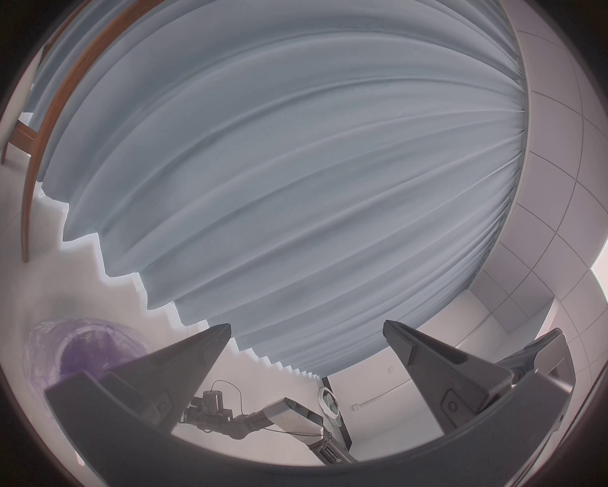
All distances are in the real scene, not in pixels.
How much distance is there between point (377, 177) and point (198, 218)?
0.522m

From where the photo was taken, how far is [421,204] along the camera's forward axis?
55.8 centimetres

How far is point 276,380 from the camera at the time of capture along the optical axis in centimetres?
101.4

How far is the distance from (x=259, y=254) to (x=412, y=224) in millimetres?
713

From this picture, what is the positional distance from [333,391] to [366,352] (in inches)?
34.71

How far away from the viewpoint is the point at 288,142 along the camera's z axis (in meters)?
0.318

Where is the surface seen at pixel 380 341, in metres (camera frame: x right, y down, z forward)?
(0.849, 1.088, 1.571)

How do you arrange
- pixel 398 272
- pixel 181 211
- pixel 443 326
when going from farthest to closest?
1. pixel 443 326
2. pixel 398 272
3. pixel 181 211

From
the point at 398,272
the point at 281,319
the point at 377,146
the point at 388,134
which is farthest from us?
the point at 398,272

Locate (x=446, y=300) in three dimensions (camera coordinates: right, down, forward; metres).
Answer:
(1.839, 0.723, 1.629)

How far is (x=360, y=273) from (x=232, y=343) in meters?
0.838

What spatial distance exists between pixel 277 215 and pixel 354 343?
142.3 cm

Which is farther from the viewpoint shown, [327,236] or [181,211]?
[327,236]

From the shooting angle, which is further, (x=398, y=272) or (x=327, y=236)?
(x=398, y=272)

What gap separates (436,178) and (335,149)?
0.540 metres

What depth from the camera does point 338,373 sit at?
1973 mm

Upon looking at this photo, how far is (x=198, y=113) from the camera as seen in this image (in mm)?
237

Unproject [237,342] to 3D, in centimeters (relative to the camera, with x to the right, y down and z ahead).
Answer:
(-39.7, 58.1, 83.7)

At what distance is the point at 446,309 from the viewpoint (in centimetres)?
175.5

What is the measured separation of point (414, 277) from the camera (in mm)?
911

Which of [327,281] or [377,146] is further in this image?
[327,281]

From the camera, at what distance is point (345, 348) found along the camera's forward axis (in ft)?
4.358

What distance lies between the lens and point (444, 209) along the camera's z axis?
712 mm
